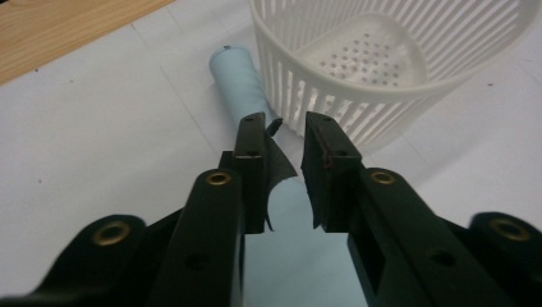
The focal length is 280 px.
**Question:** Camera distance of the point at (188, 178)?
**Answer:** About 7.6 inches.

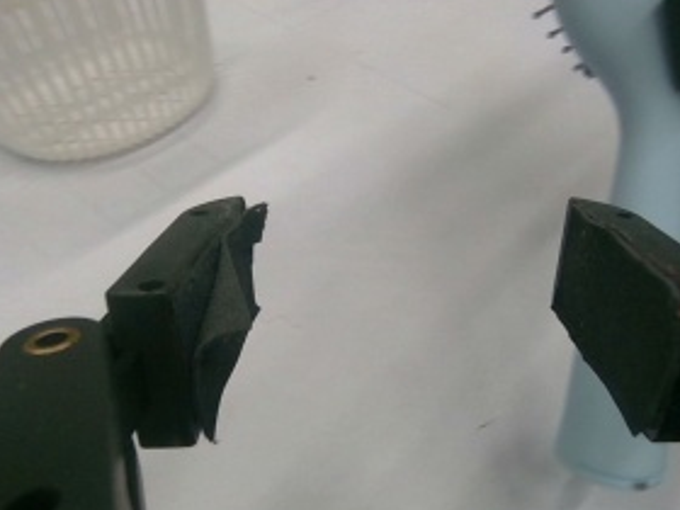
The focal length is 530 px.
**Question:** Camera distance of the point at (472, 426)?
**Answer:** About 7.4 inches.

